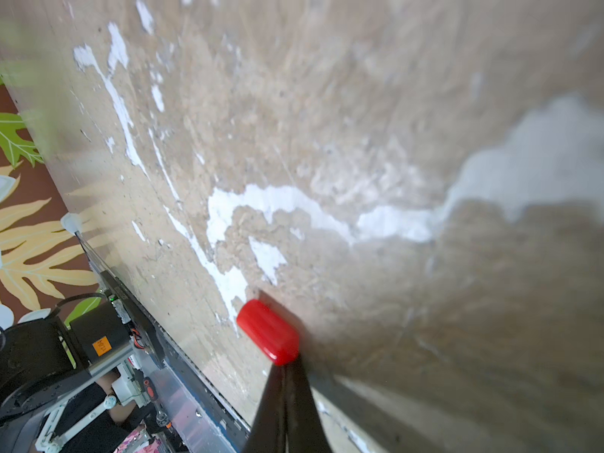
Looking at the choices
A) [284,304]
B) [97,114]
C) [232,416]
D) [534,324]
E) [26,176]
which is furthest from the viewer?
[26,176]

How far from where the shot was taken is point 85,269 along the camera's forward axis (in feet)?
1.805

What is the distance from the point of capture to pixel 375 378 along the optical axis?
0.071 meters

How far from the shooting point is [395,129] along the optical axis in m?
0.043

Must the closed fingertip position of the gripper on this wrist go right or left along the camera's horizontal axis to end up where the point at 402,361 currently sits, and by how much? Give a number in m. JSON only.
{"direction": "right", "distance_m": 0.029}

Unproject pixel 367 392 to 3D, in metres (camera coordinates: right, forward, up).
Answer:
(0.019, 0.076, -0.045)

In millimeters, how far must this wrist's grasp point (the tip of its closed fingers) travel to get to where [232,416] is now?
149

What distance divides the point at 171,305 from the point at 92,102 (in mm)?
140

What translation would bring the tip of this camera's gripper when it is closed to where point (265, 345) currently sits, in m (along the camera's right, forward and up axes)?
(-0.007, -0.008, 0.012)

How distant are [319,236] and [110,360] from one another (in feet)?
1.331

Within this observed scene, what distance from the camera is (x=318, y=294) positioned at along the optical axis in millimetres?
72

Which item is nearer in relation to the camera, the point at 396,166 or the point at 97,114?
the point at 396,166

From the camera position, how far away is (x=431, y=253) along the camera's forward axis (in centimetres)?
4.7

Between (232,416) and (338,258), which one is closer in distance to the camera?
(338,258)

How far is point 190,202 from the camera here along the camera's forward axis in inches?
4.03

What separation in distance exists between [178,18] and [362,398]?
0.367 feet

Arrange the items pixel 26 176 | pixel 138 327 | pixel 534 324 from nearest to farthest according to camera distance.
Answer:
1. pixel 534 324
2. pixel 138 327
3. pixel 26 176

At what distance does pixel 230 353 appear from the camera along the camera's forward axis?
14.4 centimetres

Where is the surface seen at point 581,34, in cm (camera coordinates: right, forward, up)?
(2.9, 2.8, 1.8)

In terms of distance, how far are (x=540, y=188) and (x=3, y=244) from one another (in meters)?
0.718

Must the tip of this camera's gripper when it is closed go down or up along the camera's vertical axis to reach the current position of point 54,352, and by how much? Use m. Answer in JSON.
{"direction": "down", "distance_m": 0.087}

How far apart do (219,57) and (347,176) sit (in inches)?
1.67

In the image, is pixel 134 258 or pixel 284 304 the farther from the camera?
pixel 134 258

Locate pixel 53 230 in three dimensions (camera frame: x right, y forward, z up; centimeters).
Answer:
(-51.8, 49.5, -0.7)

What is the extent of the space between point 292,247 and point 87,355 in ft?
1.256

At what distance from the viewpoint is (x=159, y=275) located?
184 mm

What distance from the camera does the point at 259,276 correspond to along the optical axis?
89 millimetres
